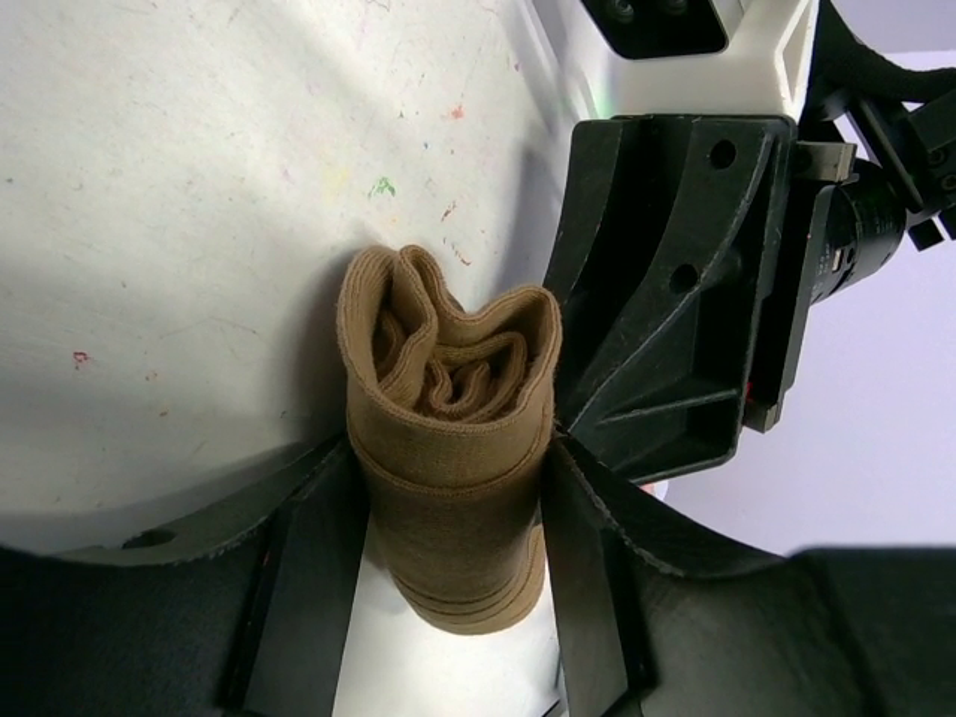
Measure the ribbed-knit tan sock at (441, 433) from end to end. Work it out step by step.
Actual span ≈ 8.5 cm
Endpoints: (428, 621), (451, 296)
Apparent span = √((451 − 428)² + (621 − 296)²) = 326 px
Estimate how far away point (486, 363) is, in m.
0.138
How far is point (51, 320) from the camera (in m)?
0.081
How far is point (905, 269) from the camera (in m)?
0.585
